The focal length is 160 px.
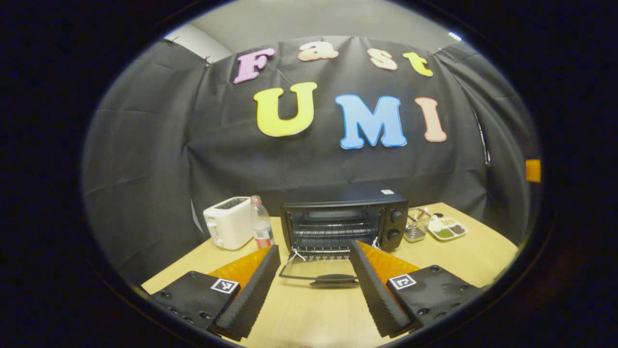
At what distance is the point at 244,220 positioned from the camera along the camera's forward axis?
1.756 ft

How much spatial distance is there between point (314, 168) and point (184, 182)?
0.760 metres

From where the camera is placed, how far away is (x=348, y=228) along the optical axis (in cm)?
52.6

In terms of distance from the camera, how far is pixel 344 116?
27.14 inches

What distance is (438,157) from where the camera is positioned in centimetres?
64.5

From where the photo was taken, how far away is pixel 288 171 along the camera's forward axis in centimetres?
75.1

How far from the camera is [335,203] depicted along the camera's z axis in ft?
1.270

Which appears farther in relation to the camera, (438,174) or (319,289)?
(438,174)

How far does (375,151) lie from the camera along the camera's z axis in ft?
2.265

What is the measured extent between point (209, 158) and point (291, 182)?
52.1 cm

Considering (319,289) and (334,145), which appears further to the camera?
(334,145)

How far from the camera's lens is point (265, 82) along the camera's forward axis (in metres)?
0.713

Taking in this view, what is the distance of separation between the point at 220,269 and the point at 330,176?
2.230ft

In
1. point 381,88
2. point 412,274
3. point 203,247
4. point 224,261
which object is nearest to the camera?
point 412,274

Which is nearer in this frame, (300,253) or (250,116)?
(300,253)

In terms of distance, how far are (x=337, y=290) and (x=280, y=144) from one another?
70.2cm

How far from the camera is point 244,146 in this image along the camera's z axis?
745 millimetres

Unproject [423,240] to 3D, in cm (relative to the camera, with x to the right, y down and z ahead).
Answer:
(39.4, 24.8, 37.8)

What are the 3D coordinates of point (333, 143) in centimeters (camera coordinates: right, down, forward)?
(11.8, -18.1, 71.4)

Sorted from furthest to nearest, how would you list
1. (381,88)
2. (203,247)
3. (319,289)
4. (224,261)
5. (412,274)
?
(381,88)
(203,247)
(224,261)
(319,289)
(412,274)

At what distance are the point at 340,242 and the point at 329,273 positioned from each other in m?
0.136

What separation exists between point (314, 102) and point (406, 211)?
0.675 m

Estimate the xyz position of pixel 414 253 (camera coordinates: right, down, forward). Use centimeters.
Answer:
(32.3, 26.3, 33.6)
